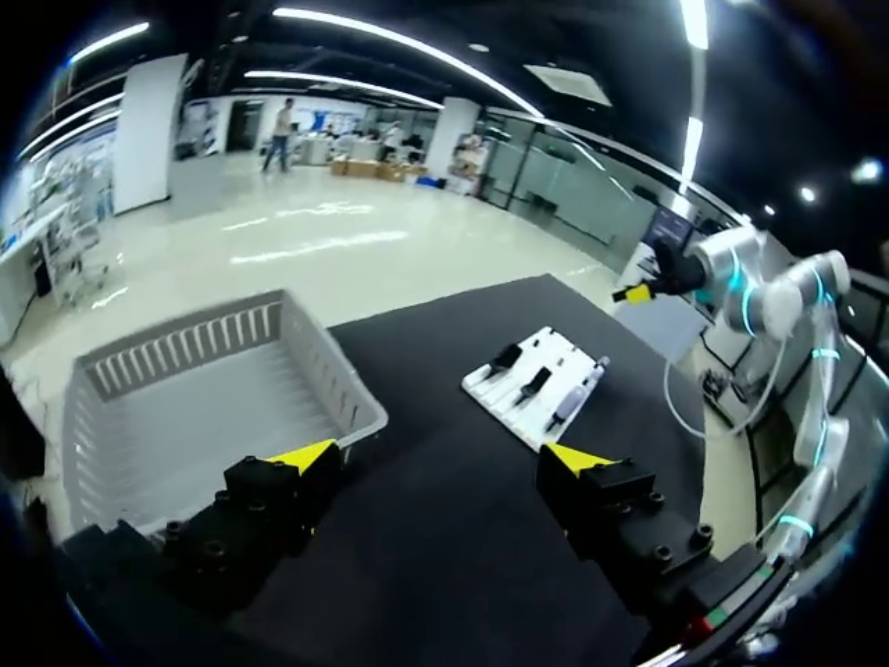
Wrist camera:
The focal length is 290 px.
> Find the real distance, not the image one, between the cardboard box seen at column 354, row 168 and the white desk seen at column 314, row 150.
approximately 51.4 in
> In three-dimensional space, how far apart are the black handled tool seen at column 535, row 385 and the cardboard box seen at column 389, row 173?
approximately 218.6 in
